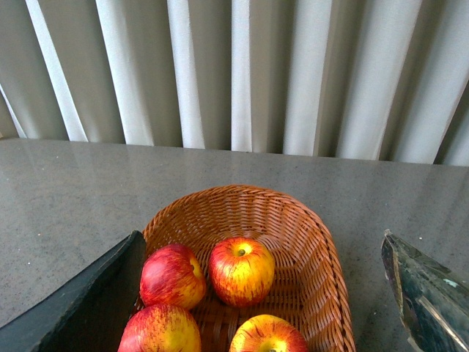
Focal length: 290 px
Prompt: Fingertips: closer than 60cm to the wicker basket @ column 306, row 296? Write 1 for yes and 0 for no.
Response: 1

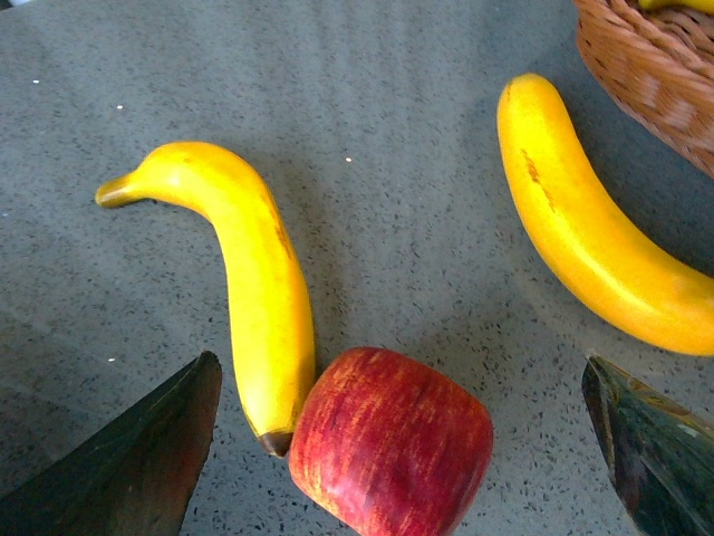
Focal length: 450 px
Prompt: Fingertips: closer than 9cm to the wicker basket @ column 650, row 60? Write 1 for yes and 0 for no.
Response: 0

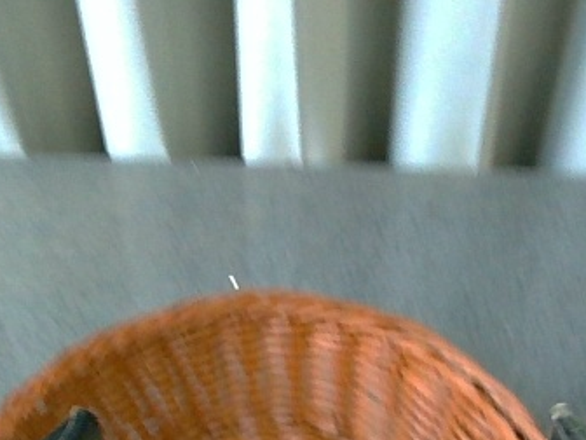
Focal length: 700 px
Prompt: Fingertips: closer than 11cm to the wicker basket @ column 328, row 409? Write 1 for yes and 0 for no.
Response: 0

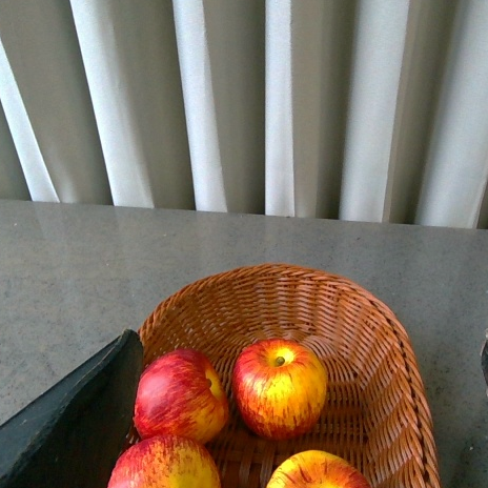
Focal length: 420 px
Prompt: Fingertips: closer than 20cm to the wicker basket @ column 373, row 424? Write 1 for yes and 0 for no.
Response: 0

